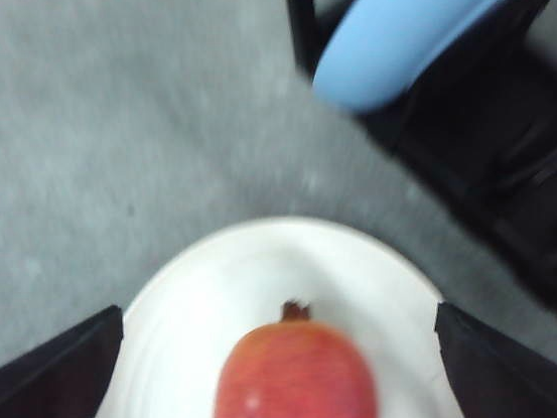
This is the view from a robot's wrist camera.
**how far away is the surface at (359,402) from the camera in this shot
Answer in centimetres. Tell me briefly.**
Around 19.1 centimetres.

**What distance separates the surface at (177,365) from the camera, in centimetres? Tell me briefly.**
Roughly 26.1 centimetres from the viewpoint.

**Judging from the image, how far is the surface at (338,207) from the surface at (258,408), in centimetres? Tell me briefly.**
~14.0 centimetres

